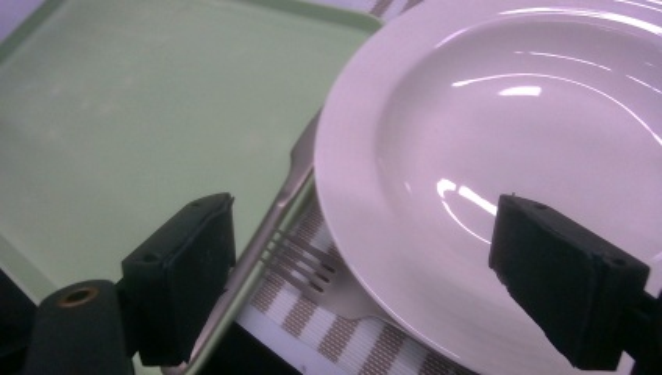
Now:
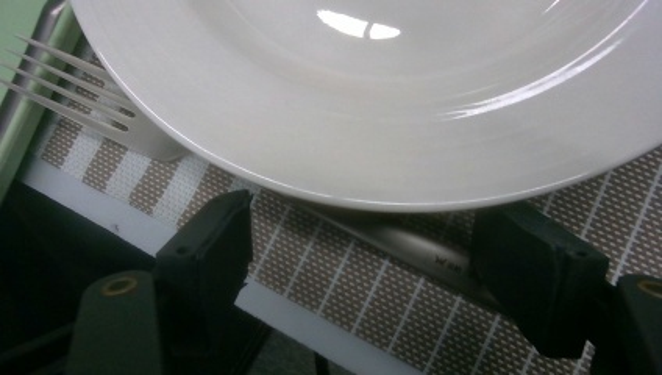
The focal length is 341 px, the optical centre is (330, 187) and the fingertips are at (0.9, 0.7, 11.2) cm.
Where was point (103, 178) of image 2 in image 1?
[299, 327]
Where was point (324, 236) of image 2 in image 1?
out of view
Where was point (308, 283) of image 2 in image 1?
out of view
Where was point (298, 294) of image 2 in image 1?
out of view
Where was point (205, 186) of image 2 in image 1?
[381, 344]
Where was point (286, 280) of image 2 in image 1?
out of view
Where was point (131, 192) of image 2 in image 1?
[321, 341]
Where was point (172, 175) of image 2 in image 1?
[353, 331]
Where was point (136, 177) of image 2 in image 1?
[324, 329]
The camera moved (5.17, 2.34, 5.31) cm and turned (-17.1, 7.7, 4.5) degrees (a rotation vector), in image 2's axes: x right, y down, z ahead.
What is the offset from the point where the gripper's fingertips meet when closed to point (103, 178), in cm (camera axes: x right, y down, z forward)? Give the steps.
In image 1: (299, 327)
Lens distortion: small
Corrected for the turn = (299, 327) rotated by (17.1, -7.7, -4.5) degrees = (262, 223)
Parallax in x = 262 - 103 = 159 px
Pixels from centre = 262 - 330 = -68 px
Depth = (focal length * move right - pixels from centre * move ahead) / parallax = (341 * 5.17 - (-68) * 5.31) / 159 = (1762.97 - (-361.08)) / 159 = 2124.05 / 159 = 13.4 cm
Right of the camera = (x - centre x) * depth / focal length = (103 - 330) * 13.4 / 341 = -8.9 cm
Down from the camera = (y - centre y) * depth / focal length = (178 - 187) * 13.4 / 341 = -0.4 cm
Offset = (right, down, depth) - fingertips = (-8.9, -0.4, 13.4) - (0.9, 0.7, 11.2) = (-9.8, -1.1, 2.2) cm
If I closed now, would that point be between the fingertips? no
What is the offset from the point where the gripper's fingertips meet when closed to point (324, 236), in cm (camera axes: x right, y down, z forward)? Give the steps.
In image 1: out of view, so can't triangulate
Depth: about 11.8 cm
Right of the camera = (x - centre x) * depth / focal length = (324 - 330) * 11.8 / 341 = -0.2 cm
Down from the camera = (y - centre y) * depth / focal length = (236 - 187) * 11.8 / 341 = 1.7 cm
Offset = (right, down, depth) - fingertips = (-0.2, 1.7, 11.8) - (0.9, 0.7, 11.2) = (-1.1, 1.0, 0.6) cm
If I closed now, would that point be between the fingertips? maybe
